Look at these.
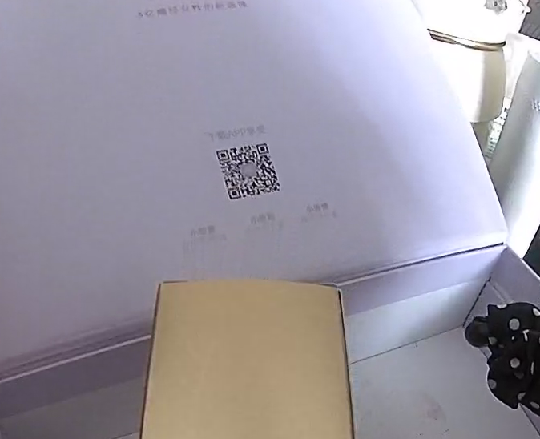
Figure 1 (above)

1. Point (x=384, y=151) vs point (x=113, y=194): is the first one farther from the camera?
yes
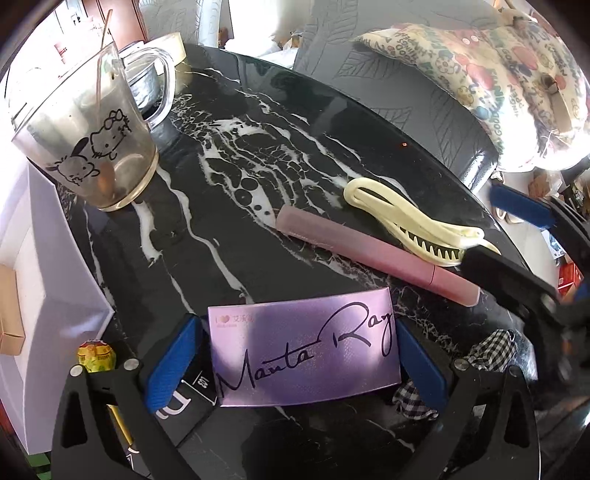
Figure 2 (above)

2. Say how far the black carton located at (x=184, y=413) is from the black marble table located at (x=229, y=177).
~153 millimetres
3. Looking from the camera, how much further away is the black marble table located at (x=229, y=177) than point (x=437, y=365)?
~79 millimetres
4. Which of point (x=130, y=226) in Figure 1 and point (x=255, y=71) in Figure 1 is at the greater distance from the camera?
point (x=255, y=71) in Figure 1
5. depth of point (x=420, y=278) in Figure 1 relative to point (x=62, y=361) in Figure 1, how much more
~53 millimetres
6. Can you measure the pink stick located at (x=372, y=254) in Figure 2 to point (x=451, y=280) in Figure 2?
~52 millimetres
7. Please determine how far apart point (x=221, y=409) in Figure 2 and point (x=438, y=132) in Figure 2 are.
~387 millimetres
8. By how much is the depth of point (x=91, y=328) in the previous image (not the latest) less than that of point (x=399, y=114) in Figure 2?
130 millimetres
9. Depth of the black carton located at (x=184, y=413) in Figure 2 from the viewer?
~94 millimetres
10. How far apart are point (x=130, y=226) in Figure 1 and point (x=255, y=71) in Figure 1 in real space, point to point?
~78 millimetres
